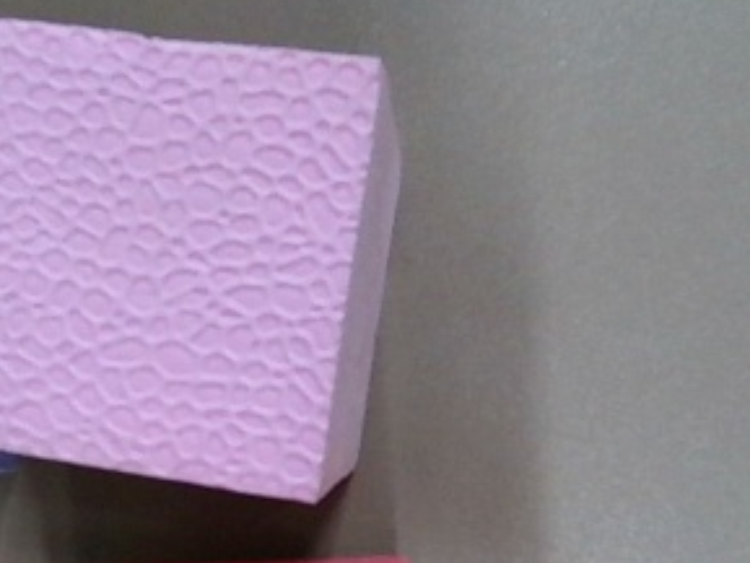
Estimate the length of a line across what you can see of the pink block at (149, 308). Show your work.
Actual span ≈ 5.8 cm
Endpoints: (125, 474), (189, 43)
Span in pixels = √((189 − 125)² + (474 − 43)²) = 436 px
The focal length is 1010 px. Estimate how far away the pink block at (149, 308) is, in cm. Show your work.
Distance from the camera = focal length × actual span / span in pixels = 1010 × 5.8 / 436 = 13.4 cm
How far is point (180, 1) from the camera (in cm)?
19.7
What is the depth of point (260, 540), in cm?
19.5
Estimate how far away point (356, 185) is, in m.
0.131
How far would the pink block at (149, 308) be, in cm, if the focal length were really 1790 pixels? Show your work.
Distance from the camera = focal length × actual span / span in pixels = 1790 × 5.8 / 436 = 23.8 cm
